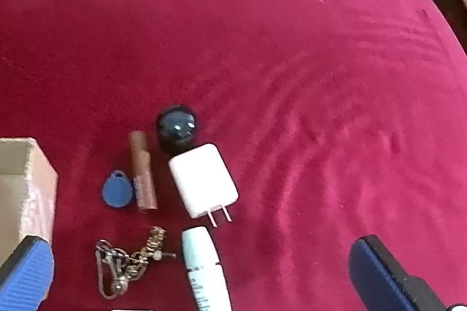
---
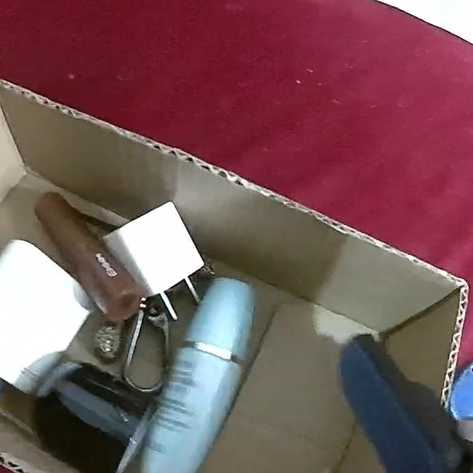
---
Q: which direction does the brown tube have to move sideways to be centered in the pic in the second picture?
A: right
